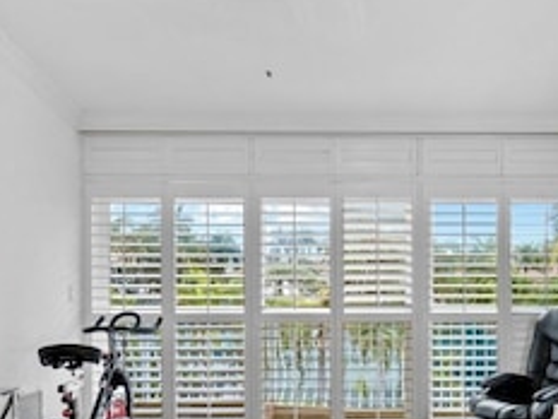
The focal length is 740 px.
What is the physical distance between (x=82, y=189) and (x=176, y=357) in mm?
1390

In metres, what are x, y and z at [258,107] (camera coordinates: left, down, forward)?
(0.11, -0.69, 5.37)

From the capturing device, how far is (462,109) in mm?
5164

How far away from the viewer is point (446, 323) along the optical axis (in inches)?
204

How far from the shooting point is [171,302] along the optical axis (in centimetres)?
553

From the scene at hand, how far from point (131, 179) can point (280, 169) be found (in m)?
1.08

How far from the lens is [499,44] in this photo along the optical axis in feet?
13.8

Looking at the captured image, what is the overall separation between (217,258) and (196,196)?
18.8 inches

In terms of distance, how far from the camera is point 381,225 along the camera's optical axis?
530cm

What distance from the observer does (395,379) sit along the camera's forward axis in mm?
5197

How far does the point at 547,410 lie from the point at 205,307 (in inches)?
102

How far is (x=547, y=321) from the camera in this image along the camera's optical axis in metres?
4.70

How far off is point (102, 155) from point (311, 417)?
245cm

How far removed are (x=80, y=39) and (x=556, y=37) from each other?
271 cm

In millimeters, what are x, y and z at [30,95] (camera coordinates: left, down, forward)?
(1500, -675, 5037)

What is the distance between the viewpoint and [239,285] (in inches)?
216

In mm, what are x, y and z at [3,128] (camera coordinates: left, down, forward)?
(1564, -437, 4732)

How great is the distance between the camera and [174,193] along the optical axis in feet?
18.3
